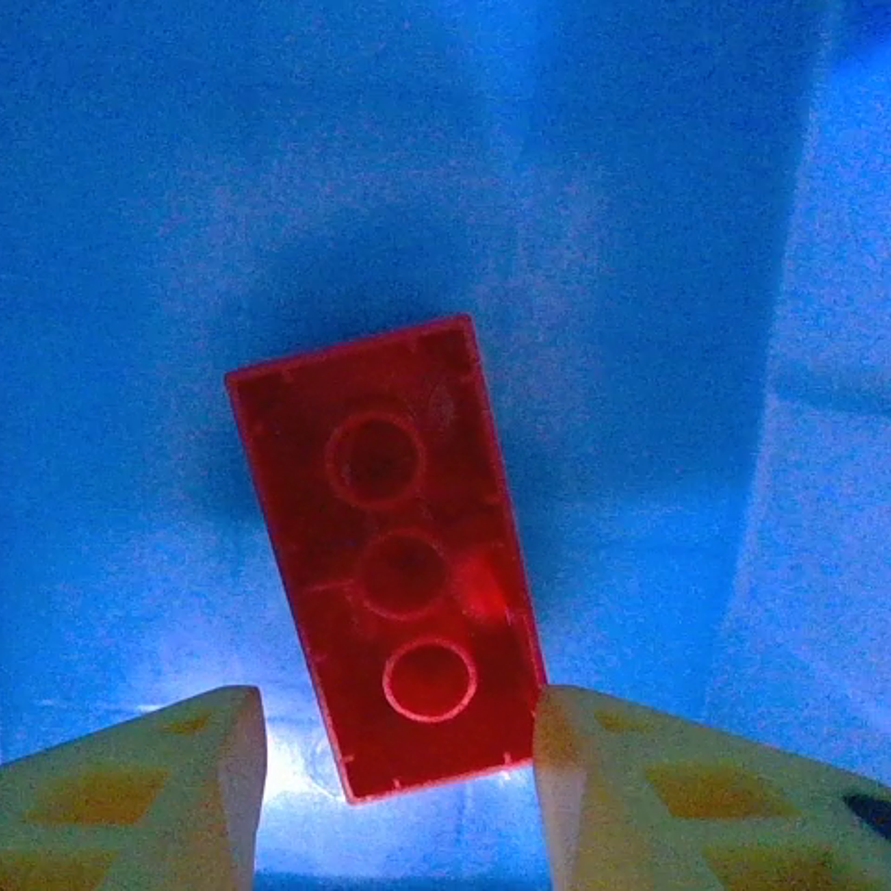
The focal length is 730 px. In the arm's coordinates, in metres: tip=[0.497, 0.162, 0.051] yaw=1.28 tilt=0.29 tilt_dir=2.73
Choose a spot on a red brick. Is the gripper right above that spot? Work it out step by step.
Red brick: pixel (388, 557)
Where the gripper would land: (396, 686)
Gap right in the image: about -0.001 m
Gap up in the image: about 0.018 m
Image right, in the arm's axes = (cos(yaw), sin(yaw)) = (cos(1.28), sin(1.28)) = (0.287, 0.958)
Image up, in the arm's axes = (-sin(yaw), cos(yaw)) = (-0.958, 0.287)
Move = gap right * image right + gap up * image up = -0.001 * (0.287, 0.958) + 0.018 * (-0.958, 0.287) = (-0.018, 0.004) m
New position = tip + move = (0.497, 0.162) + (-0.018, 0.004) = (0.479, 0.166) m
Length of the move = sqrt((-0.018)^2 + 0.004^2) = 0.018 m
Lined up (within 0.02 m)? 0.018 < 0.02, so yes
